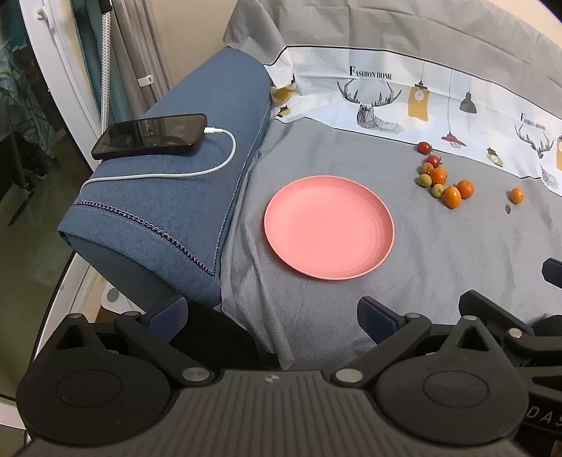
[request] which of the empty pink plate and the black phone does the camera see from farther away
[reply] the empty pink plate
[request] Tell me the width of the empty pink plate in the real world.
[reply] around 20.0 cm
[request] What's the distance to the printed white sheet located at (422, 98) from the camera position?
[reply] around 57.8 cm
